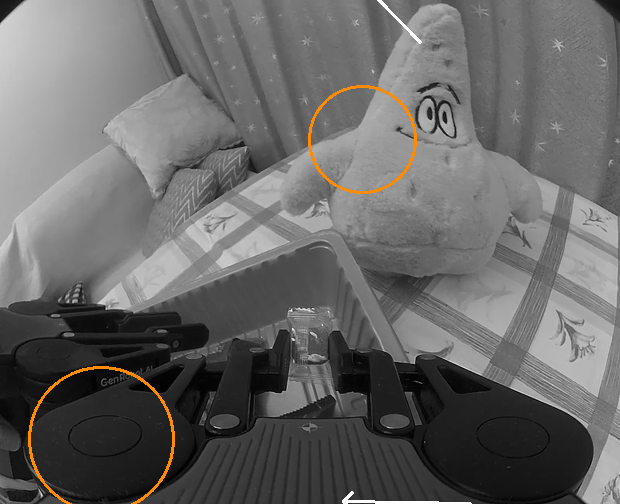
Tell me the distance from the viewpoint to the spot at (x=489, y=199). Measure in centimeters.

about 18.9 cm

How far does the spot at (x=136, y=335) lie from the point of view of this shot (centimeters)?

about 14.4 cm

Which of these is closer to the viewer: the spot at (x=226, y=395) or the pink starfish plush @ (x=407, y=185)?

the spot at (x=226, y=395)

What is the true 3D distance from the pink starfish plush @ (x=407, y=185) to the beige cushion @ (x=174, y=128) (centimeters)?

about 102.5 cm

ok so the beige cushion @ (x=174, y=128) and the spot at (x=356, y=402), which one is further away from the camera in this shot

the beige cushion @ (x=174, y=128)

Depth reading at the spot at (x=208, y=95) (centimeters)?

about 101.6 cm

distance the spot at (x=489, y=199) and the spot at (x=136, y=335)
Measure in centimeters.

about 26.1 cm

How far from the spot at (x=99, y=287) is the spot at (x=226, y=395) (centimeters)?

about 127.9 cm

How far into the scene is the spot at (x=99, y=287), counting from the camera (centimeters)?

about 99.9 cm

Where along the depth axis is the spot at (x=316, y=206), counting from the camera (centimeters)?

about 40.3 cm

